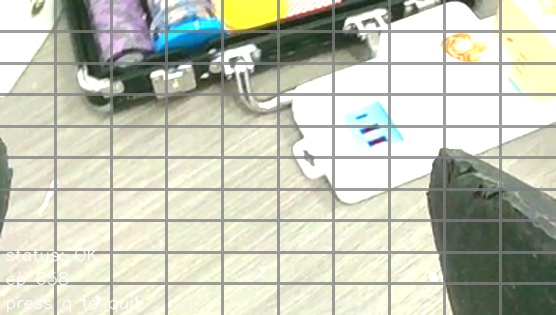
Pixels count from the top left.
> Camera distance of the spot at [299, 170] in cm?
45.6 cm.
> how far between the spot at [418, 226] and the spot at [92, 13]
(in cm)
26.1 cm.
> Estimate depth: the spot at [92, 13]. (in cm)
48.3 cm.
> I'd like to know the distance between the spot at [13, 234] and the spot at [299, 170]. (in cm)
18.3 cm.
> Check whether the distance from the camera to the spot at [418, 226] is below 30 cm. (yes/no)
No.
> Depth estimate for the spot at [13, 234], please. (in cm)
43.5 cm.
